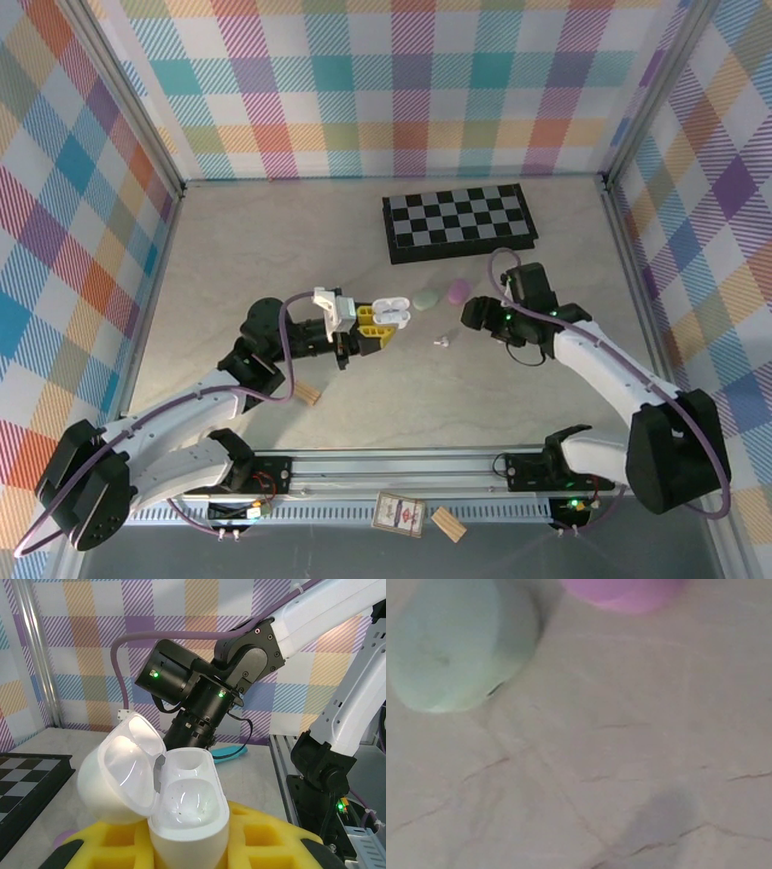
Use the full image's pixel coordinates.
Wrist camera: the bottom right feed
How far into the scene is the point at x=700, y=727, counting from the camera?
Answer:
17 cm
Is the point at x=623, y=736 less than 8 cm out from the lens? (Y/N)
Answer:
N
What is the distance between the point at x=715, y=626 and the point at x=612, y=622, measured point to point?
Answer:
4 cm
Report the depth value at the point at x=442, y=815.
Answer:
24 cm
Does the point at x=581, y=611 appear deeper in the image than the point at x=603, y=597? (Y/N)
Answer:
Y
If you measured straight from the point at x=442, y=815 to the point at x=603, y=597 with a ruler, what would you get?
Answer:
12 cm
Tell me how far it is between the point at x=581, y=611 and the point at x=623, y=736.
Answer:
4 cm
